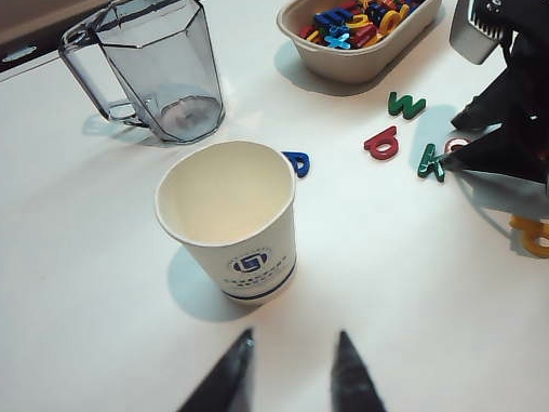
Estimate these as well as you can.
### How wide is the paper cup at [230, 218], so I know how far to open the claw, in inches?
Best guess: 3.8 in.

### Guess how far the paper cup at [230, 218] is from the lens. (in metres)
Estimated at 0.317 m.

